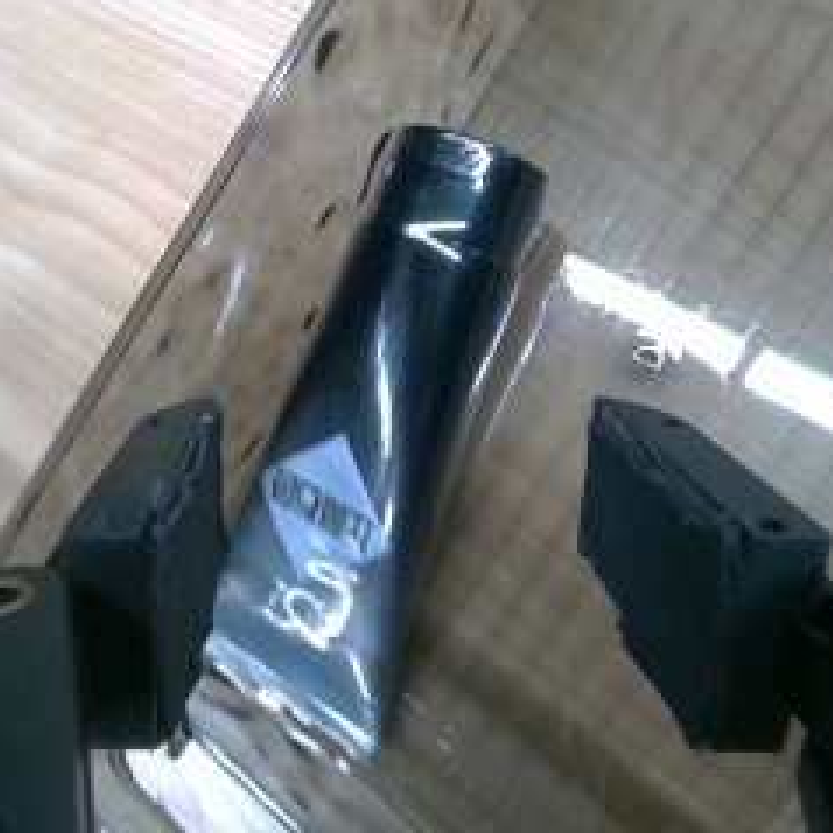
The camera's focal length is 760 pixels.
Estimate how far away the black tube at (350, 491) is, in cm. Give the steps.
Actual span ≈ 13.9 cm
Edge pixels: (287, 700), (459, 134)
Apparent span = √((459 - 287)² + (700 - 134)²) = 592 px
Distance from the camera = focal length × actual span / apparent span = 760 × 13.9 / 592 = 17.8 cm
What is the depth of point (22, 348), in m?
0.253
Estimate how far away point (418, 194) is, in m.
0.163
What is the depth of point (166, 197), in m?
0.237
